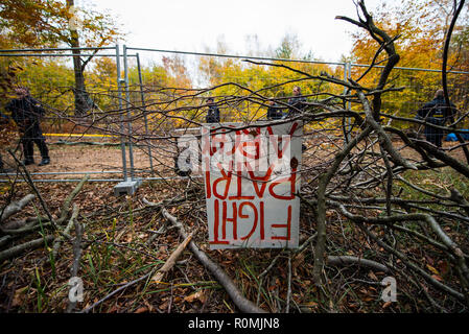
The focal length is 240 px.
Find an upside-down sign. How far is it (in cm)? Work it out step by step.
Location: (252, 185)
Edge pixels: (252, 125), (253, 246)
Apparent size = sqrt((253 - 252)^2 + (246 - 125)^2) = 121 px
Actual size ≈ 108.6 cm
Distance from the camera = focal length * actual size / apparent size = 240 * 108.6 / 121 = 215.4 cm
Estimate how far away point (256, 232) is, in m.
2.168
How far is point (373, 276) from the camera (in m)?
2.075
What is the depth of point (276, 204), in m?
2.136
